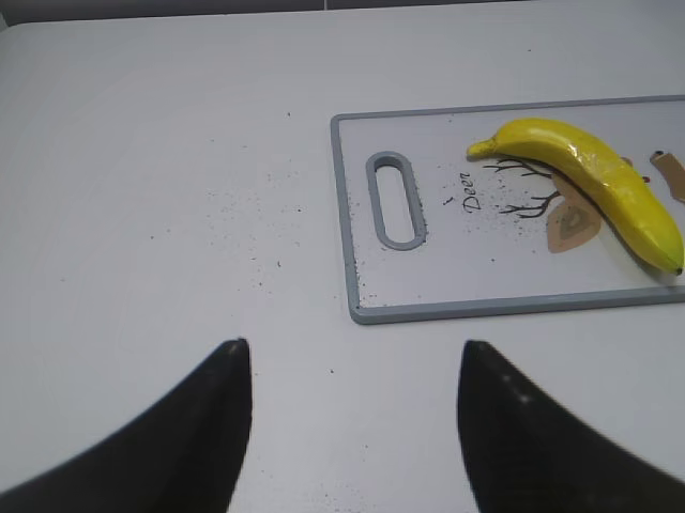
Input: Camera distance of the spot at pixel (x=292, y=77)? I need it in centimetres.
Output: Approximately 55.4 centimetres.
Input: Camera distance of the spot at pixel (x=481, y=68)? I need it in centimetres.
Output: Approximately 56.4 centimetres.
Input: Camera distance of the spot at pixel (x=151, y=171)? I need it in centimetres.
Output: Approximately 46.8 centimetres.
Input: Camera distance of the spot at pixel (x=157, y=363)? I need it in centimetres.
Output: Approximately 35.5 centimetres.
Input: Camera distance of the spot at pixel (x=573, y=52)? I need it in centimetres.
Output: Approximately 58.3 centimetres.
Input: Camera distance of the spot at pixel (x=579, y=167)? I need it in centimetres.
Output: Approximately 43.4 centimetres.
